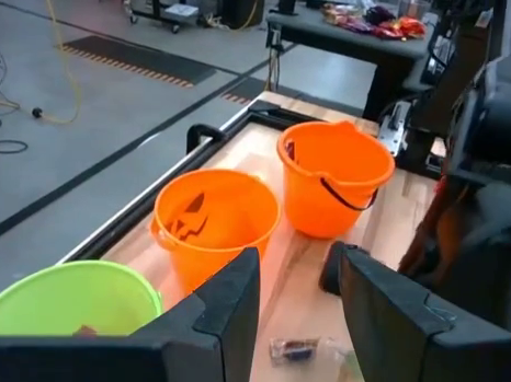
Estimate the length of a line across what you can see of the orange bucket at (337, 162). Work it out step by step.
Actual size ≈ 17.4 cm
Edges: (331, 123), (345, 231)
Size in pixels = √((345 - 331)² + (231 - 123)²) = 109 px
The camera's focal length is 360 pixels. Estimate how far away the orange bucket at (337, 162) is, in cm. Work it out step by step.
Distance from the camera = focal length × actual size / size in pixels = 360 × 17.4 / 109 = 57.5 cm
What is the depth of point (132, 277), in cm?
32.8
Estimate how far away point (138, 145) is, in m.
2.270
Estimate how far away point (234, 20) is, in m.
4.532
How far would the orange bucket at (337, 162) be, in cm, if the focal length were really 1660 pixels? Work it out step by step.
Distance from the camera = focal length × actual size / size in pixels = 1660 × 17.4 / 109 = 265.0 cm
